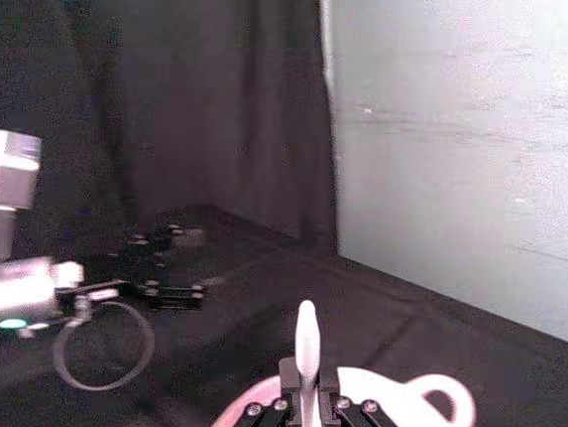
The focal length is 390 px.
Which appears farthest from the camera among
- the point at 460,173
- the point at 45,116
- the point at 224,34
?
the point at 224,34

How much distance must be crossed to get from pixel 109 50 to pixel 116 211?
31.0 cm

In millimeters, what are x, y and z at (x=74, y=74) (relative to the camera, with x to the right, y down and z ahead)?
(-369, -244, 686)

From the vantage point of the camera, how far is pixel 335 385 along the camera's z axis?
0.14 m

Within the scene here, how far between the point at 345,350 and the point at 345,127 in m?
0.60

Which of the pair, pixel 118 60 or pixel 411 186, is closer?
pixel 118 60

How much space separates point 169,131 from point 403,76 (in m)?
0.49

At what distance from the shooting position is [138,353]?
1.432 ft

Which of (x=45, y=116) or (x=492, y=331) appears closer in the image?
(x=492, y=331)

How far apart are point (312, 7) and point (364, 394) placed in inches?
30.33

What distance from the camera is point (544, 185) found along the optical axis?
25.37 inches

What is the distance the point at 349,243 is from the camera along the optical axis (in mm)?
1002

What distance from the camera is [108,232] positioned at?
2.590 feet

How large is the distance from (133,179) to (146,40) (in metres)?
0.27

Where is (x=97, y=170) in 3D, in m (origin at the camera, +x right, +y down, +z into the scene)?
(-0.363, -0.084, 0.757)

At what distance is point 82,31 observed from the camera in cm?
67.5

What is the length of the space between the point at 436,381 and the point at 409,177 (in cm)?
59.4

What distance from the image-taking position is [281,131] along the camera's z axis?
90.3 centimetres

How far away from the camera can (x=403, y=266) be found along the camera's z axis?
35.33 inches

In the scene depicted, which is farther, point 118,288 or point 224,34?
point 224,34

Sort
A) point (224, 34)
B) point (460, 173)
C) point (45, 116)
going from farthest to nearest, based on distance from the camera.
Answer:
point (224, 34) → point (460, 173) → point (45, 116)

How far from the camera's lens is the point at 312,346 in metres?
0.14

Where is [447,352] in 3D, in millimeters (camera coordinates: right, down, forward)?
(172, 146, 406)
